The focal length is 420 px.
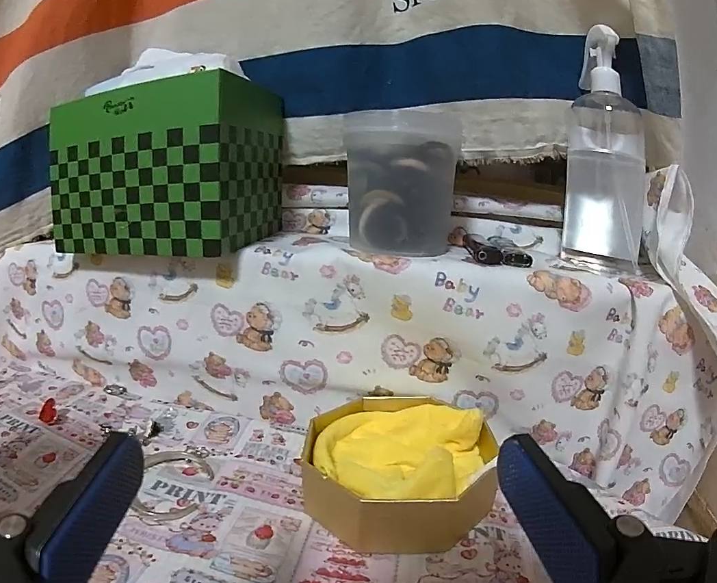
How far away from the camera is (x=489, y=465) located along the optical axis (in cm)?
21.0

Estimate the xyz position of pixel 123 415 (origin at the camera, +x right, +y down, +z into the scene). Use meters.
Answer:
(-0.200, 0.105, 0.307)

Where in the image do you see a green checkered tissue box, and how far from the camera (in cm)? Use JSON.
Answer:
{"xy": [163, 168], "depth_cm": 26.1}

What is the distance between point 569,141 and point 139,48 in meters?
0.424

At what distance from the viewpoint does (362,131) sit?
10.89 inches

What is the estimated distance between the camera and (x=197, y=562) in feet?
0.572

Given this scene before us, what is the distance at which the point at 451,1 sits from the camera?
0.282 metres

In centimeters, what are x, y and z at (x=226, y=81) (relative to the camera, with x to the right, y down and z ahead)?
(-8.6, -14.4, 24.8)

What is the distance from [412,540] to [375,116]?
0.869ft

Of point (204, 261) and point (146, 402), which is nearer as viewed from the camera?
point (204, 261)

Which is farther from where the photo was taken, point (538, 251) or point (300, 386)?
point (538, 251)

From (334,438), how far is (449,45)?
0.321 metres

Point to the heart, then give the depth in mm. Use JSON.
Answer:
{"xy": [48, 411], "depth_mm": 267}

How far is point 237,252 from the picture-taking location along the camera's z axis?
11.79 inches

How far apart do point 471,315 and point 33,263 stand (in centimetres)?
40.6

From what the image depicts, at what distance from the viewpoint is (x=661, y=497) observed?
277mm

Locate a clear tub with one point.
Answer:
(403, 179)

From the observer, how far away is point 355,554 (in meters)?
0.196

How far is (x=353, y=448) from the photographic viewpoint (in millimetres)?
267

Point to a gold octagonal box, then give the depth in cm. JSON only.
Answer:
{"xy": [398, 519], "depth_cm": 18.9}

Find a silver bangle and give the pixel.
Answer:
(174, 485)

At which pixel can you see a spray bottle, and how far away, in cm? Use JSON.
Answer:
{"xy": [601, 159], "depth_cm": 28.6}

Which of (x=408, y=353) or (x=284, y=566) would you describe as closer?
(x=284, y=566)
